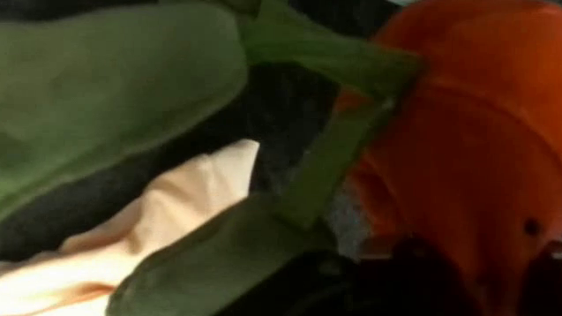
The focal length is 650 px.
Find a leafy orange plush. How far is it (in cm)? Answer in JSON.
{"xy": [500, 87], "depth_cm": 13.4}
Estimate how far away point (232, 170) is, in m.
0.281
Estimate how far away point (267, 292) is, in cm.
11.2
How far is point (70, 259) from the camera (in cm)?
24.8
